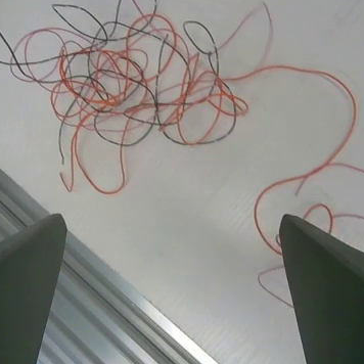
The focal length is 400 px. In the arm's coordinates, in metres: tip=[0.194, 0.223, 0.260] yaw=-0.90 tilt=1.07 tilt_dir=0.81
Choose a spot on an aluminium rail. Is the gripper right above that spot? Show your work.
Aluminium rail: at (153, 331)
Going straight down, the gripper lands at: (235, 241)
Offset right in the picture ≈ -0.085 m
Offset up in the picture ≈ -0.090 m
Picture right, in the arm's axes = (cos(yaw), sin(yaw)) = (cos(-0.90), sin(-0.90)) = (0.622, -0.783)
Picture up, in the arm's axes = (-sin(yaw), cos(yaw)) = (0.783, 0.622)
Move = offset right * picture right + offset up * picture up = -0.085 * (0.622, -0.783) + (-0.090) * (0.783, 0.622) = (-0.123, 0.011) m
Goal = tip + move = (0.194, 0.223) + (-0.123, 0.011) = (0.071, 0.234) m
Length of the move = sqrt((-0.123)^2 + 0.011^2) = 0.123 m
Lined up (within 0.02 m)? 0.123 >= 0.02, so no
